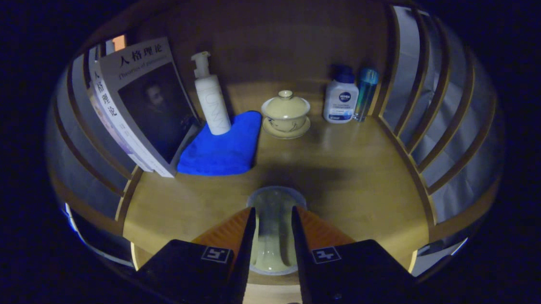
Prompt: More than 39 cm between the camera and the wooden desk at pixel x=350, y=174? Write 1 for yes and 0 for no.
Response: 0

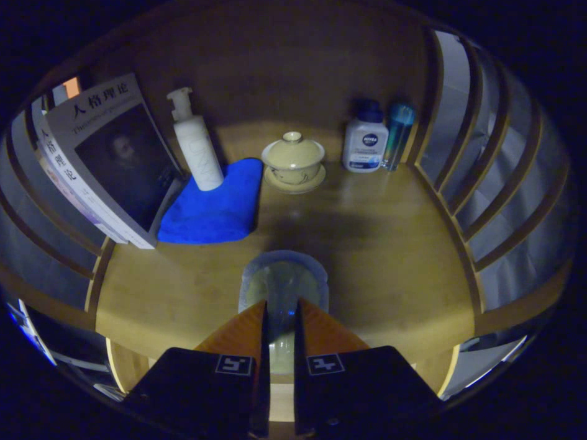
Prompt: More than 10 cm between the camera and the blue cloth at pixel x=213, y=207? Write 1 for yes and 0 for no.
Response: 1

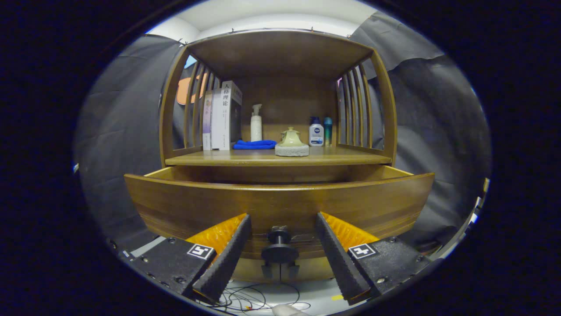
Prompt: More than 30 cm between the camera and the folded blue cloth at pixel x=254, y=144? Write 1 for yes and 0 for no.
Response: 1

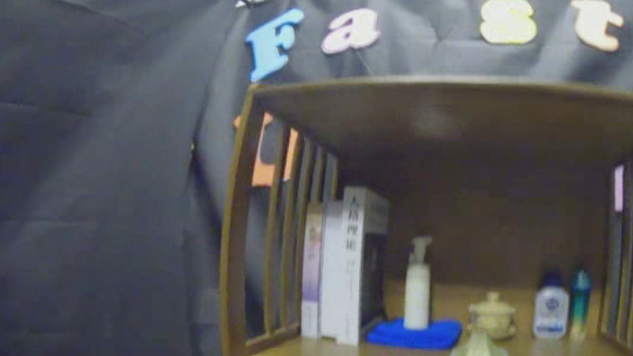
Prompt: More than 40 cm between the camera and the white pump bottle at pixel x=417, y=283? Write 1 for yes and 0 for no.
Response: 1

